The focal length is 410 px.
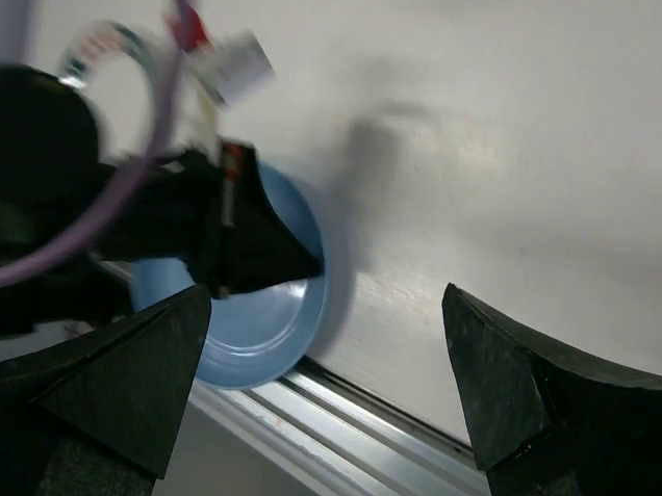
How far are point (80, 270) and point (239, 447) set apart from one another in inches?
10.89

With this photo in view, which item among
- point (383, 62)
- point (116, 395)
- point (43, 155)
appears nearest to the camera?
point (116, 395)

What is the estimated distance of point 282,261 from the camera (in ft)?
1.001

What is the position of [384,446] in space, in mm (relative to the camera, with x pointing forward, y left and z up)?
(310, -41, -152)

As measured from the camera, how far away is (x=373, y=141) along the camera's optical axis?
31.4 centimetres

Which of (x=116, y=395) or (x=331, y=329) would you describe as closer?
(x=116, y=395)

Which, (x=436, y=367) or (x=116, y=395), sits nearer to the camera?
(x=116, y=395)

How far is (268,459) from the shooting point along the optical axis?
1.208ft

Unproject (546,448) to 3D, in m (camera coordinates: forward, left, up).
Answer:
(0.074, -0.040, -0.037)

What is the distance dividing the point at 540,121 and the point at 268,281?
0.213 m

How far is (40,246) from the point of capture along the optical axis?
0.608ft

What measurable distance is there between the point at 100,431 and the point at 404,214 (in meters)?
0.248

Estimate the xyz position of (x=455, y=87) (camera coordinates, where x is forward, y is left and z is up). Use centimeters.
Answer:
(28.2, -8.7, 11.2)

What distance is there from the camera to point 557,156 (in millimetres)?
250

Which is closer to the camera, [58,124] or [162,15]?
[58,124]

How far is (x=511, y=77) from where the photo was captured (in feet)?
0.863

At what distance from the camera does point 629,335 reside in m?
0.231

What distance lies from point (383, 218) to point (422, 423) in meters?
0.154

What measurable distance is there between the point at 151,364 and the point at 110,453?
0.074 feet

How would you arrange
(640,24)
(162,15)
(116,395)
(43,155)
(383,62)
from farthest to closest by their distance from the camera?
(162,15), (383,62), (640,24), (43,155), (116,395)

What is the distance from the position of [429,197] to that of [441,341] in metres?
0.103

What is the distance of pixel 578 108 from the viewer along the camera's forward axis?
0.800 feet

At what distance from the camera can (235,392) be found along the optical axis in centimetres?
38.7
